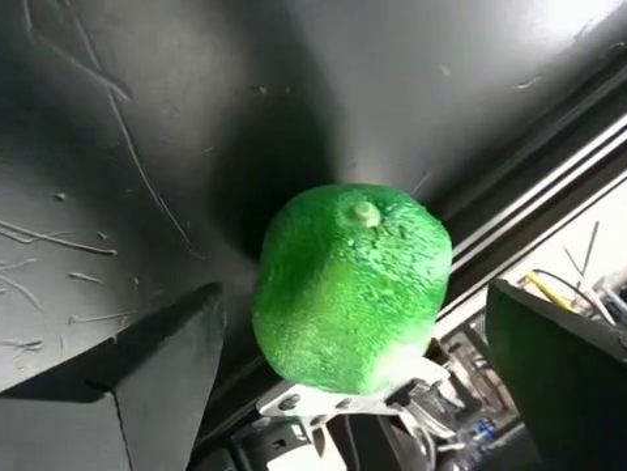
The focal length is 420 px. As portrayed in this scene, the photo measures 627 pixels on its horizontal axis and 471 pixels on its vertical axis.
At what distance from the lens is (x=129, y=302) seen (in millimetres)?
122

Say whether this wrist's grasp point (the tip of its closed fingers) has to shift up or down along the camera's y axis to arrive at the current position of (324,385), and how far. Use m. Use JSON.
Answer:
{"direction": "down", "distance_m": 0.022}

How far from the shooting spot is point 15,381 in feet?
0.397

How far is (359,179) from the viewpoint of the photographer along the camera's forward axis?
5.34 inches

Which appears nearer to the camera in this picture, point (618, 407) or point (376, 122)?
point (618, 407)

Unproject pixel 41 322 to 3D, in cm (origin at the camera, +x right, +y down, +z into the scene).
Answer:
(-7.1, 2.3, 11.1)

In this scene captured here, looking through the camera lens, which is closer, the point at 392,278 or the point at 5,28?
the point at 5,28

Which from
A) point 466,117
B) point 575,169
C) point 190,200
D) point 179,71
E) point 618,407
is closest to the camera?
point 618,407

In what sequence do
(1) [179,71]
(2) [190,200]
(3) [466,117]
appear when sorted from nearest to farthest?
(1) [179,71], (2) [190,200], (3) [466,117]

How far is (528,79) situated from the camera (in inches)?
5.65

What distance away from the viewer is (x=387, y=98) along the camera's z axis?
0.117 metres

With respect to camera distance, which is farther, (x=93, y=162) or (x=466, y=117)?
(x=466, y=117)

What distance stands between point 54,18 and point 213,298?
0.196 ft

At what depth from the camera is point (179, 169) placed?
3.95 inches

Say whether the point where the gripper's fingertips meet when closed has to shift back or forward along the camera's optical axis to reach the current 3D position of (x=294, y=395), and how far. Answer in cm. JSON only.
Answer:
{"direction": "forward", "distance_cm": 6.5}

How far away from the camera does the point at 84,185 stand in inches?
3.59

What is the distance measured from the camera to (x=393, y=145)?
0.433ft

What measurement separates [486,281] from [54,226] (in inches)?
6.59

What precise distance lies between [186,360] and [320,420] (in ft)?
0.407

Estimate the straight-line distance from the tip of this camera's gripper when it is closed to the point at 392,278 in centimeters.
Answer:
1.2

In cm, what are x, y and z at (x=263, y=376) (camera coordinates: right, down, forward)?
(-2.1, 5.8, 17.6)

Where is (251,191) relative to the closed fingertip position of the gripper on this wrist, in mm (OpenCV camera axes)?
(-30, -30, 7)

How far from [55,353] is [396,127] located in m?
0.119

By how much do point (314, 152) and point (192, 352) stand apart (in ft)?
0.203

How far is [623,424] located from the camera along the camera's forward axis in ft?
0.206

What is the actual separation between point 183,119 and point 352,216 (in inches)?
1.71

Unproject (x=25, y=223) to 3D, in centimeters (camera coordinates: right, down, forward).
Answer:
(-6.1, -0.3, 9.0)
